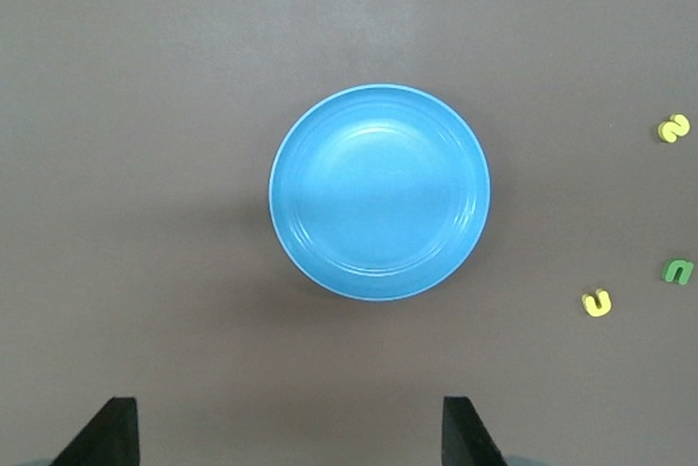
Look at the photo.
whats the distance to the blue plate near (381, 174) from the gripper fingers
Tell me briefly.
About 33.3 centimetres from the blue plate.
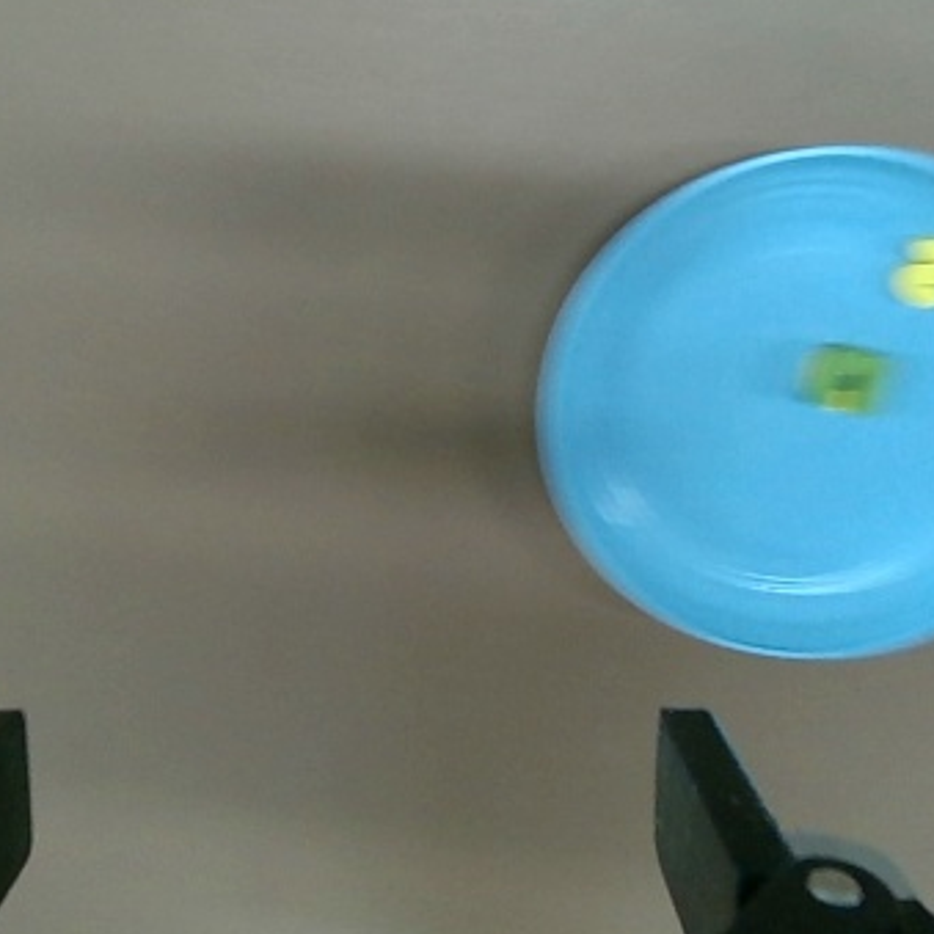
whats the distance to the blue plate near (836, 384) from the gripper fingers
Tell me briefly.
About 29.2 centimetres from the blue plate.
